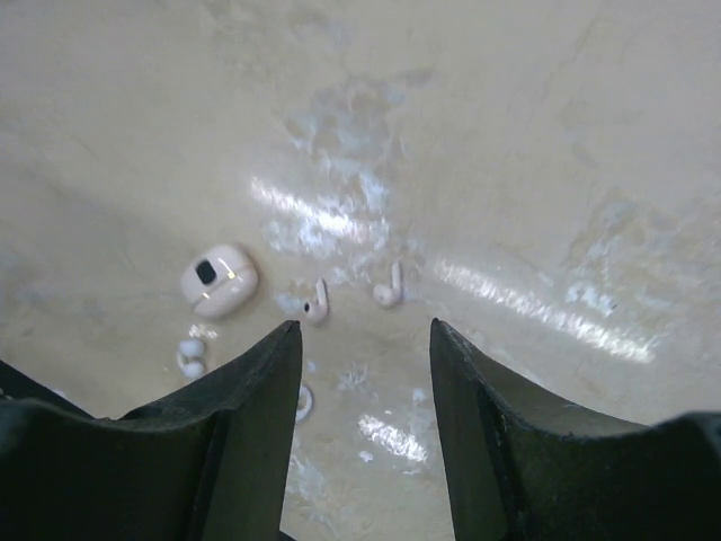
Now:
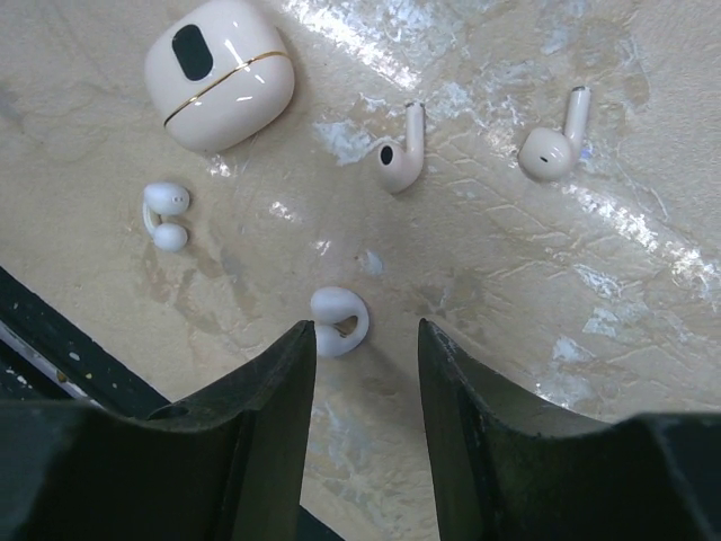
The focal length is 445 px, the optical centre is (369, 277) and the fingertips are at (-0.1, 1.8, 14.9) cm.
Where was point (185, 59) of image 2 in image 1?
[202, 275]
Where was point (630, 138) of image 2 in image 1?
[422, 281]
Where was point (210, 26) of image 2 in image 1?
[214, 259]
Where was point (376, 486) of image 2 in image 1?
[331, 507]
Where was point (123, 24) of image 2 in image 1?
[164, 259]
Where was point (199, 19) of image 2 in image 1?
[209, 256]
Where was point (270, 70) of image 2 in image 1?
[245, 274]
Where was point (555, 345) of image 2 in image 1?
[413, 393]
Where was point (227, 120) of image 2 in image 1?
[224, 301]
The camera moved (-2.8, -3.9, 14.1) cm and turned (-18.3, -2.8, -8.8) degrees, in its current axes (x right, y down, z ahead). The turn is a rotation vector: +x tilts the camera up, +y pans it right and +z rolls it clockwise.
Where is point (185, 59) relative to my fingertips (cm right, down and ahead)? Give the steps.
In image 1: (202, 275)
Lens distortion: small
With the camera's turn undone = (202, 275) rotated by (18.3, 2.8, 8.8) degrees = (230, 104)
Disparity in x = 230 - 185 = 45 px
Pixels from centre = 230 - 369 = -139 px
Depth = (focal length * move right - pixels from centre * move ahead) / disparity = (445 * (-2.8) - (-139) * 14.1) / 45 = (-1246 - (-1959.9)) / 45 = 713.9 / 45 = 15.9 cm
Right of the camera ≈ -6.6 cm
Down from the camera ≈ -8.0 cm
From the fingertips = (right, down, depth) - fingertips = (-6.6, -8.0, 15.9) - (-0.1, 1.8, 14.9) = (-6.5, -9.8, 1.0) cm
Between the fingers? no
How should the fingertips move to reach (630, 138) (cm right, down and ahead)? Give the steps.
In image 1: (422, 281)
Lens distortion: small
With the camera's turn undone = (422, 281) rotated by (18.3, 2.8, 8.8) degrees = (457, 145)
Disparity in x = 457 - 630 = -173 px
Pixels from centre = 457 - 369 = 88 px
Depth = (focal length * move right - pixels from centre * move ahead) / disparity = (445 * (-2.8) - 88 * 14.1) / (-173) = (-1246 - 1240.8) / (-173) = -2486.8 / (-173) = 14.4 cm
Right of the camera ≈ 8.6 cm
Down from the camera ≈ -4.6 cm
From the fingertips = (right, down, depth) - fingertips = (8.6, -4.6, 14.4) - (-0.1, 1.8, 14.9) = (8.7, -6.4, -0.5) cm
Between the fingers? no
